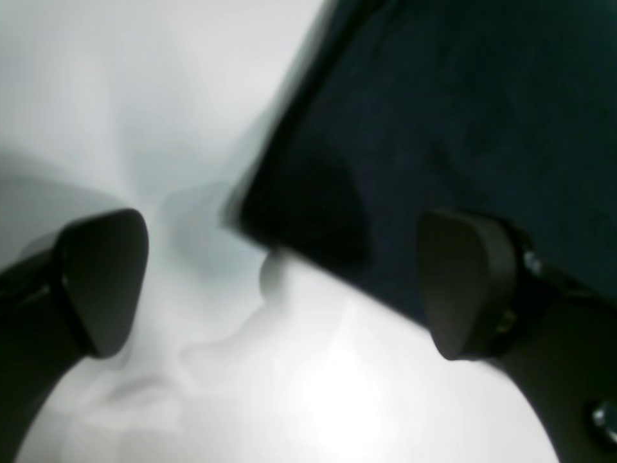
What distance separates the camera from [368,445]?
0.166 m

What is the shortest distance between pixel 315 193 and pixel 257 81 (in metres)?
0.053

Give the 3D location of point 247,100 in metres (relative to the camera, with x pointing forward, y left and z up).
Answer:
(0.145, 0.026, 0.055)

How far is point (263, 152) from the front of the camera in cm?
14.9

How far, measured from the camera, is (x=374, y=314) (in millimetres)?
170

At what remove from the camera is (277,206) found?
15.2 centimetres

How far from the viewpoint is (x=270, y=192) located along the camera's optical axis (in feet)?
0.495

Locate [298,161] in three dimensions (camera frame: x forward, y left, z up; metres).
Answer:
(0.155, 0.005, 0.031)

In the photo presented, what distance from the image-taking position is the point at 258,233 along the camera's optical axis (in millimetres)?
149

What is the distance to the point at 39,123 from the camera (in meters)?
0.112

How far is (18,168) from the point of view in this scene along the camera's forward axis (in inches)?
4.33

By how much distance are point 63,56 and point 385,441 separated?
20.9 cm

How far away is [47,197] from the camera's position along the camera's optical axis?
114mm

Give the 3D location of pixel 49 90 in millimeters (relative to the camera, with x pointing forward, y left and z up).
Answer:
(113, 88, 48)
